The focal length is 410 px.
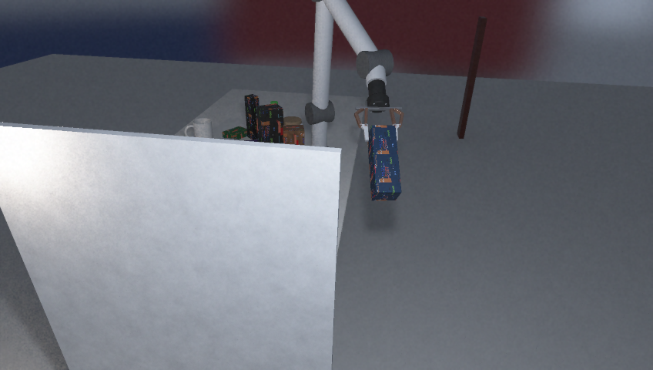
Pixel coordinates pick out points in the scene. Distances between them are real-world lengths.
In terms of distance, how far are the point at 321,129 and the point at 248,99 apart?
1.186 ft

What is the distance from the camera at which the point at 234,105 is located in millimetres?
2100

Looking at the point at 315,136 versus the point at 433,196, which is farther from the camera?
the point at 433,196

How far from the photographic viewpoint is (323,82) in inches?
54.72

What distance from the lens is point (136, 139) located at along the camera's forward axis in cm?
82.6

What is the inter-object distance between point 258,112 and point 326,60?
36.0 centimetres

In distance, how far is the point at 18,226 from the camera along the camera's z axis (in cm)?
98.8

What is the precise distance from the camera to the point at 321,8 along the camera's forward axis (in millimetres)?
1265

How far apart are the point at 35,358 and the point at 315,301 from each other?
1271mm

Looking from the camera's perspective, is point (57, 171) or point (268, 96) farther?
point (268, 96)

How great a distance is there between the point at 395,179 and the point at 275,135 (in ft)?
2.22

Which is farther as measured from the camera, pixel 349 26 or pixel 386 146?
pixel 349 26

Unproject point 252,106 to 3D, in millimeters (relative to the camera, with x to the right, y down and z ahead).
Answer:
(-299, -314, 1644)

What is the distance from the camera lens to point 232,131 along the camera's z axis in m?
1.72

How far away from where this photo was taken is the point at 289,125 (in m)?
1.53

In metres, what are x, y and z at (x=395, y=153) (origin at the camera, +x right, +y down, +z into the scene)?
(0.184, -0.085, 1.090)

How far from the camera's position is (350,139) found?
68.32 inches
